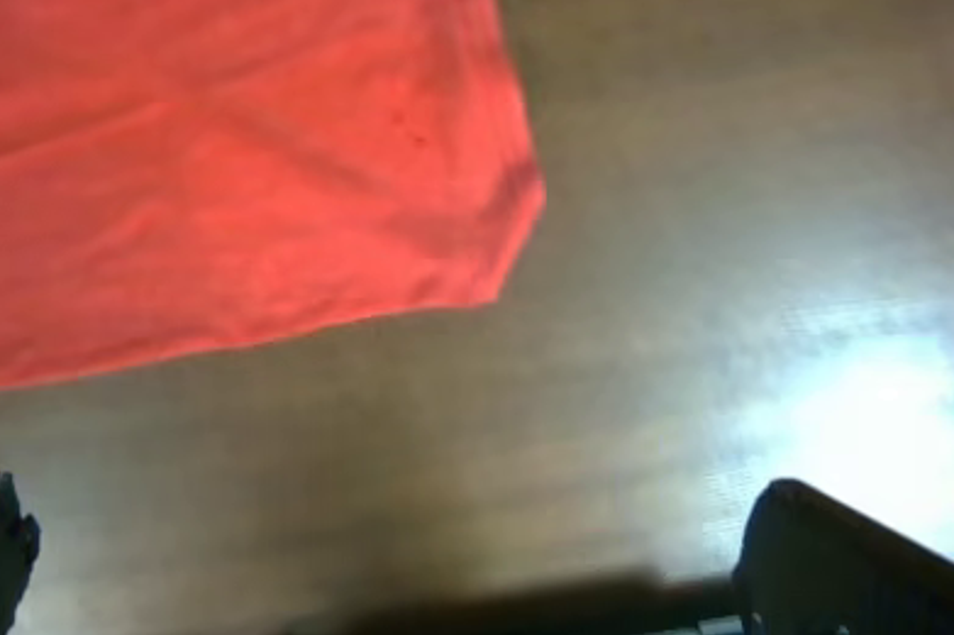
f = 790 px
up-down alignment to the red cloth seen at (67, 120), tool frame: 41 millimetres down
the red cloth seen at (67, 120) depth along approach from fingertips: 297 millimetres
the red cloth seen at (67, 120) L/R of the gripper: left
